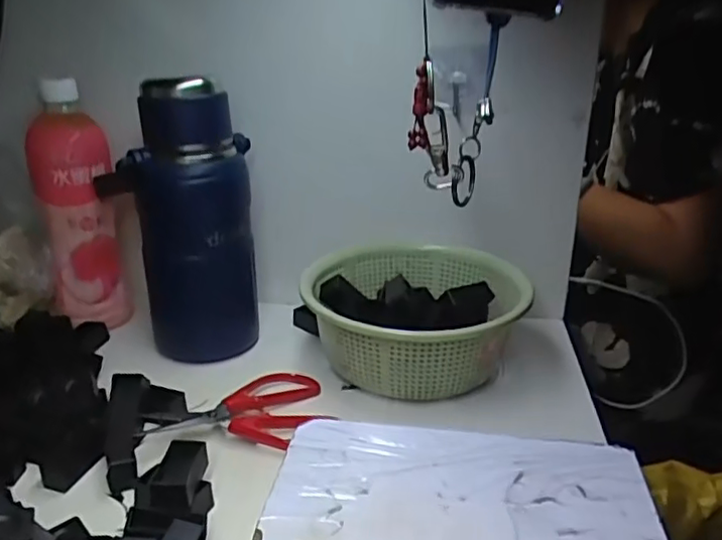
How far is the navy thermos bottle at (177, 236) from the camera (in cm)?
51.3
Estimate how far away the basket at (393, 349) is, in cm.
51.1
